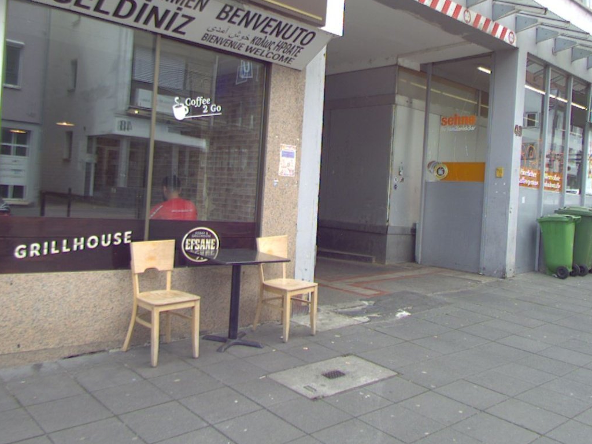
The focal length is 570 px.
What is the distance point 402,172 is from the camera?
9801mm

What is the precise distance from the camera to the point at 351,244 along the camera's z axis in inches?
403

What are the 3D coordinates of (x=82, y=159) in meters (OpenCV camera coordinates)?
(-3.18, -0.89, 8.41)

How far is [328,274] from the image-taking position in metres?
8.25

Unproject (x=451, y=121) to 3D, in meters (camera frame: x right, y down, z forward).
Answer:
(2.59, -1.62, 9.56)

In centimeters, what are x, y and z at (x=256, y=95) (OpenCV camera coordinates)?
(-38, -120, 556)

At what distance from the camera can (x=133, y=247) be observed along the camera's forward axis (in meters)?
4.37

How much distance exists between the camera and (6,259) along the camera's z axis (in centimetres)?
393

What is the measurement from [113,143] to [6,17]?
3.86 metres

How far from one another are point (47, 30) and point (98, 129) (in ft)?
10.9

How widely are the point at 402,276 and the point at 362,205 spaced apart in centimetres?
213

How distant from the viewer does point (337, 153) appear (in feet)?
34.3

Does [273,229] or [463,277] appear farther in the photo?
[463,277]

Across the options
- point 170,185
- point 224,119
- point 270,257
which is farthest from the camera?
point 170,185

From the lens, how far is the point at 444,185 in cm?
964

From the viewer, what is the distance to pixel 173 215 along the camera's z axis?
5375 mm

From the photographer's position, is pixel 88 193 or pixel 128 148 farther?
pixel 88 193

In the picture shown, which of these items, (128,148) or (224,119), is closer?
(224,119)

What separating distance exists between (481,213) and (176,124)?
5109 mm

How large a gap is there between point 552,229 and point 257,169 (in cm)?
579

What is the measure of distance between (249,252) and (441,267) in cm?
479

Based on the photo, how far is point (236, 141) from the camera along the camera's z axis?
5786 mm

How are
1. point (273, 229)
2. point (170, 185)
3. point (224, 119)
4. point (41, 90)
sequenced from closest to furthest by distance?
point (273, 229) → point (224, 119) → point (170, 185) → point (41, 90)
